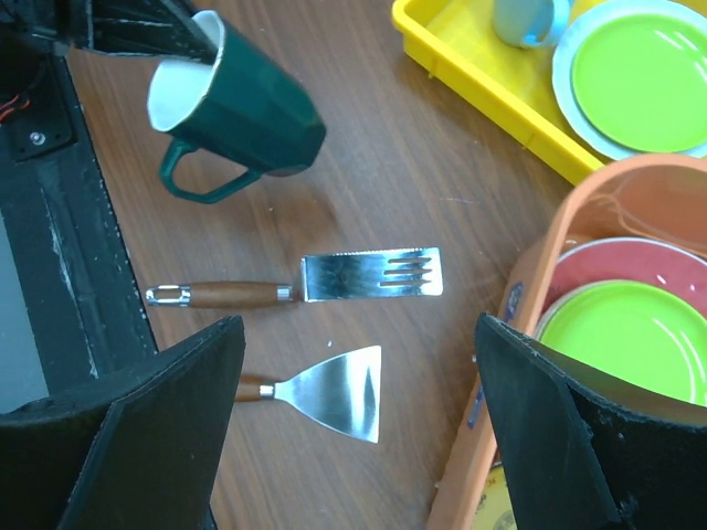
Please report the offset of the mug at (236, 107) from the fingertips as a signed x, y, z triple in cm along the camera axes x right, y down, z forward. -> (-7.8, -12.2, 12.5)
